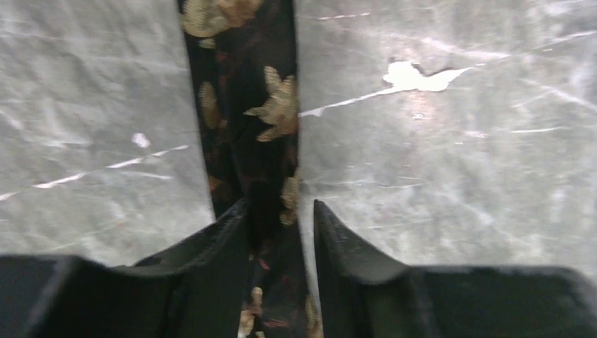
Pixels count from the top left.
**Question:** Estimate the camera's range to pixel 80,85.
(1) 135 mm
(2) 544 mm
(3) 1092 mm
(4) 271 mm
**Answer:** (1) 135 mm

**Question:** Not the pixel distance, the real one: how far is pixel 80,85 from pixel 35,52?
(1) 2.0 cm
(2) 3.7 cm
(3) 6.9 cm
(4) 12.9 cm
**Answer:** (1) 2.0 cm

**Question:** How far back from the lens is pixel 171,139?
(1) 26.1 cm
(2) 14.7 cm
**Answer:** (2) 14.7 cm

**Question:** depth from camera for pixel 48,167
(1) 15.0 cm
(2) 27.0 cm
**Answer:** (1) 15.0 cm

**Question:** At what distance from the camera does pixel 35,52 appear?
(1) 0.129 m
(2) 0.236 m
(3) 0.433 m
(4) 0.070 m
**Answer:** (1) 0.129 m

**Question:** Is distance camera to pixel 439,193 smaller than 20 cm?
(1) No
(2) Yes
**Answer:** (2) Yes

